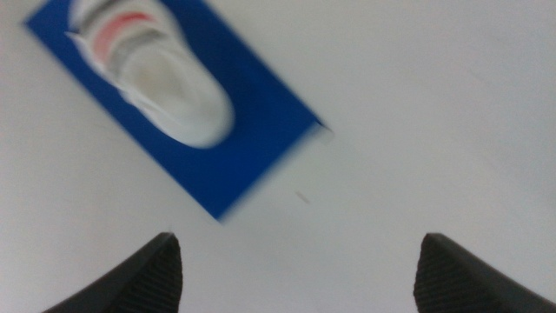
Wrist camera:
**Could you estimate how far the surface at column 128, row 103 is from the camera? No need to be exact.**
28cm

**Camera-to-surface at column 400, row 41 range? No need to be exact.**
29cm

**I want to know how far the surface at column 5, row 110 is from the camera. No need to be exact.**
28cm

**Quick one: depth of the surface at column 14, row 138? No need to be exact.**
28cm

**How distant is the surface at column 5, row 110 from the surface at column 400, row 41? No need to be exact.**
28cm

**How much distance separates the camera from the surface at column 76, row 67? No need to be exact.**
28cm

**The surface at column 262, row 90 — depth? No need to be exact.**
28cm

